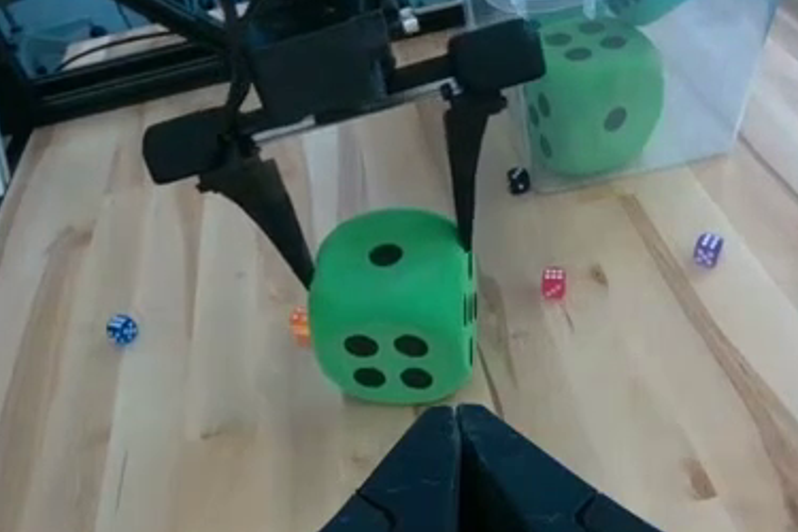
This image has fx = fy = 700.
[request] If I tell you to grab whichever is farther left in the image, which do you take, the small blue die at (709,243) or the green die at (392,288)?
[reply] the green die
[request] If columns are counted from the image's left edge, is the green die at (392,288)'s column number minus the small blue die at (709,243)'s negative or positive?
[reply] negative
